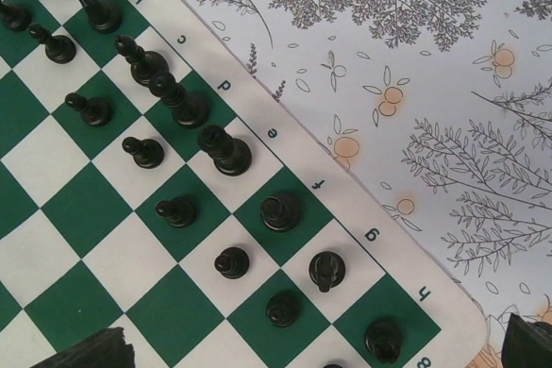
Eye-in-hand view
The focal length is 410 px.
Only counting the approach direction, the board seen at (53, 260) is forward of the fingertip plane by 0.102 m.
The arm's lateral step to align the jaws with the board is 0.143 m to the left.
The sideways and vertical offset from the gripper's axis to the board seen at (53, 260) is 0.143 m to the left and 0.045 m down.
